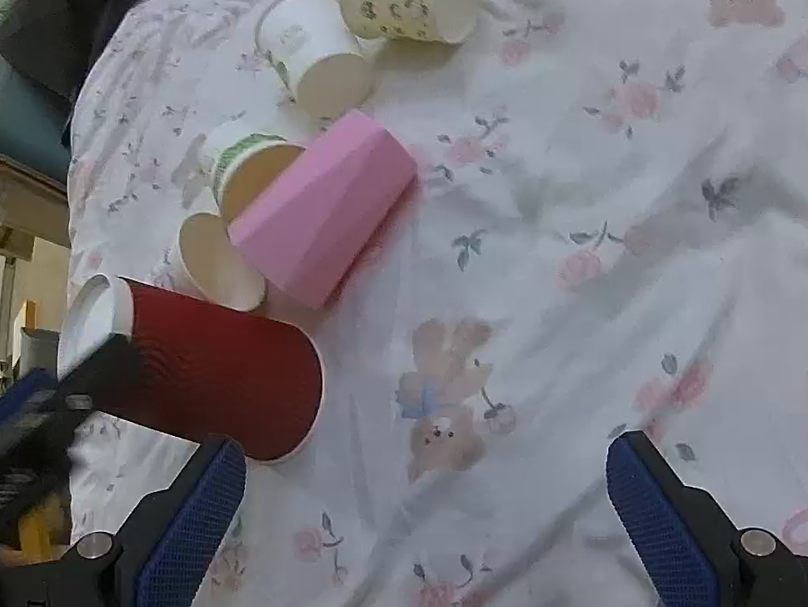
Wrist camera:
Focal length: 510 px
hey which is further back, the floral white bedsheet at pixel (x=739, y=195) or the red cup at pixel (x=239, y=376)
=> the red cup
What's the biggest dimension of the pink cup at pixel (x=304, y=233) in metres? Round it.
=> 0.09 m
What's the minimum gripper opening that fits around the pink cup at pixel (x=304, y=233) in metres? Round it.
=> 0.06 m
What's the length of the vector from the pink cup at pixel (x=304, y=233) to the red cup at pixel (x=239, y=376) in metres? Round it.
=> 0.08 m
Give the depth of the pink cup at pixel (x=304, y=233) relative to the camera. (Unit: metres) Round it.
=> 0.25 m
